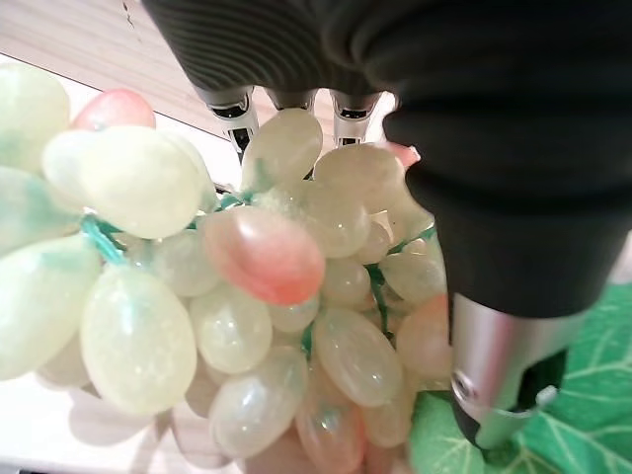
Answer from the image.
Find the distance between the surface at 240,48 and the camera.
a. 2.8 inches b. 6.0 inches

a.

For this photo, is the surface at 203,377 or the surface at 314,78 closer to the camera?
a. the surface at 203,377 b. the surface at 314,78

b.

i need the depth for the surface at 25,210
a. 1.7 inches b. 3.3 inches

b.

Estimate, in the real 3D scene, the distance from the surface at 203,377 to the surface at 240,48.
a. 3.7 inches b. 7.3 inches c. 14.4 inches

a.

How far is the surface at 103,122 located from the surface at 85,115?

0.3 inches

